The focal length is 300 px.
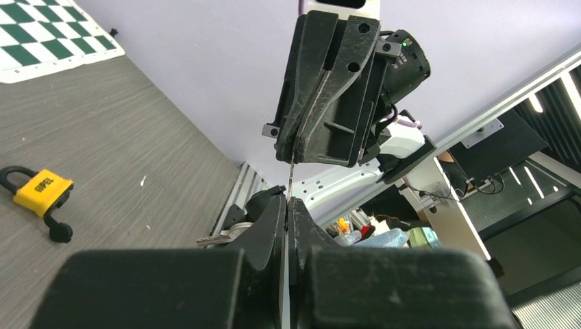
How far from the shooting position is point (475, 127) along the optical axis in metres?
0.76

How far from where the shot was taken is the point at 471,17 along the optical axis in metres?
0.67

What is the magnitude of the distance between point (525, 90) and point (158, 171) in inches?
33.57

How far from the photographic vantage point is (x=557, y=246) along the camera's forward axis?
4.03m

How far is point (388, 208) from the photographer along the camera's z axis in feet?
5.07

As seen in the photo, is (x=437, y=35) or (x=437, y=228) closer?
(x=437, y=35)

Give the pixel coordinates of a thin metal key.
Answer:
[290,177]

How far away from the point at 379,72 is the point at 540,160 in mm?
5307

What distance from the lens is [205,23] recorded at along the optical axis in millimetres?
693

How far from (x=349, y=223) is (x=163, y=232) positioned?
2.682 feet

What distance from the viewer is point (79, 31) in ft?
1.97

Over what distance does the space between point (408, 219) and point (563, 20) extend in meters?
1.01

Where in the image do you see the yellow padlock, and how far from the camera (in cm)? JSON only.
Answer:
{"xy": [41, 192], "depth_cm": 33.2}

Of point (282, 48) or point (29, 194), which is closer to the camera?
point (29, 194)

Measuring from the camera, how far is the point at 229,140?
818 mm

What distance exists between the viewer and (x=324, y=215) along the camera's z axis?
91.0 cm

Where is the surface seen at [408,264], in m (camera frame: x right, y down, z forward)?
(0.013, 0.011, 0.033)

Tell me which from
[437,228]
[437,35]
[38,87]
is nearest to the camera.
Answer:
[38,87]

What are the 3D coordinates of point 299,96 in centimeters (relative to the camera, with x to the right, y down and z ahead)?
(0.5, -3.8, 16.7)
